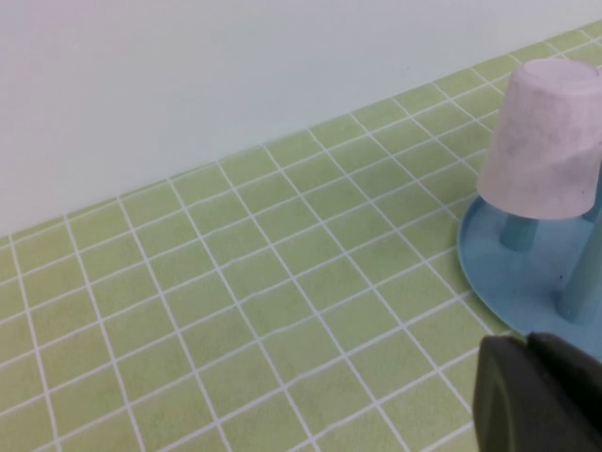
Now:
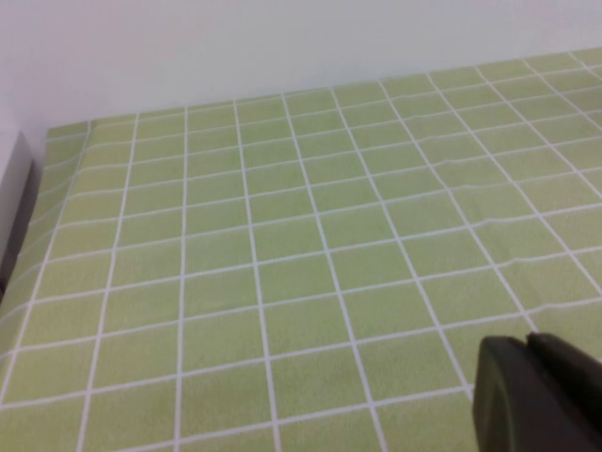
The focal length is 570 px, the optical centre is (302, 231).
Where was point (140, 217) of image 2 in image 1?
out of view
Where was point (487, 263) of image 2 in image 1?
[305, 438]
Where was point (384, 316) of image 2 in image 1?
out of view
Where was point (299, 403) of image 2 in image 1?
out of view
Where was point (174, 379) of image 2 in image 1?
out of view
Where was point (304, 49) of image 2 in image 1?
[78, 171]
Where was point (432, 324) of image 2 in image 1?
out of view
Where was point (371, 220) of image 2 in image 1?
[185, 402]
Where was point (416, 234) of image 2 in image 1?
[233, 411]
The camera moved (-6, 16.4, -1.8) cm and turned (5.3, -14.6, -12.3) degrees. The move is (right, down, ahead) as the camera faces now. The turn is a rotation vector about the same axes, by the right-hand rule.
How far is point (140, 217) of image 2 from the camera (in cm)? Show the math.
In image 1: out of view, so can't triangulate
Depth ≈ 47.6 cm
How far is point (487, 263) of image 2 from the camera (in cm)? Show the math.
In image 1: (305, 438)
Lens distortion: small
Corrected for the turn = (305, 438) rotated by (-5.3, 14.6, 12.3) degrees = (402, 518)
Shift in y = 518 − 263 = 255 px
Pixels from centre = 518 − 231 = 287 px
Depth = (focal length × move down − pixels from centre × move ahead) ÷ shift = (570 × 16.4 − 287 × (-1.8)) ÷ 255 = (9348 − (-516.6)) ÷ 255 = 9864.6 ÷ 255 = 38.7 cm
